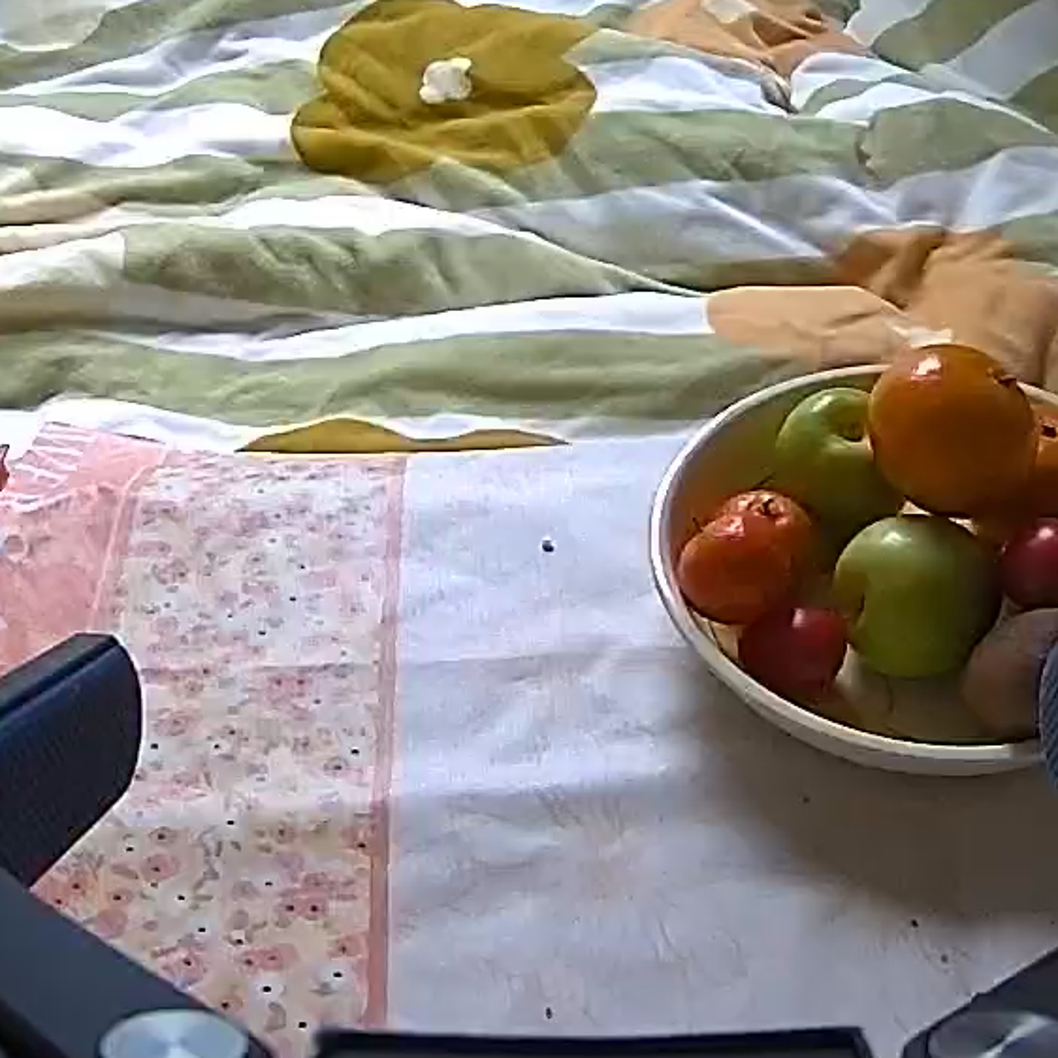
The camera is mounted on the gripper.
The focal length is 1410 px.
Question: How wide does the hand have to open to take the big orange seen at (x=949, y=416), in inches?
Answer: about 2.3 inches

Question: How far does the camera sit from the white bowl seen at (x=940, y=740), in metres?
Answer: about 0.430 metres

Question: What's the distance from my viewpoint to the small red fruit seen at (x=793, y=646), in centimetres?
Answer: about 44.1 centimetres

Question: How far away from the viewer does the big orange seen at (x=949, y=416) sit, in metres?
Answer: about 0.442 metres

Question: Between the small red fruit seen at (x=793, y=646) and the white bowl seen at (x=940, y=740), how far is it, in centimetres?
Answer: about 5.8 centimetres

